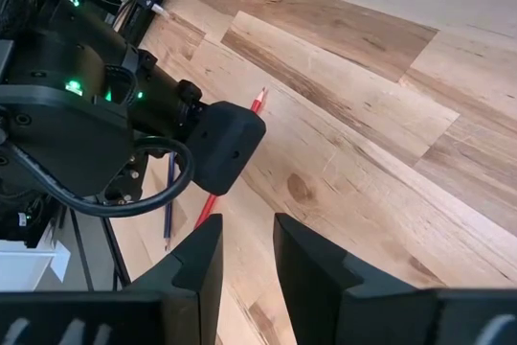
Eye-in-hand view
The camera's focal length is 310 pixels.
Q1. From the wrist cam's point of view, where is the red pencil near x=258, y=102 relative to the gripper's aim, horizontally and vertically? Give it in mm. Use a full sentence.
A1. To line the gripper up with the red pencil near x=258, y=102, it should move 26 mm to the right and 11 mm up.

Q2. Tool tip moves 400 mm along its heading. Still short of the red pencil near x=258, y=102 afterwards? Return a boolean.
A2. False

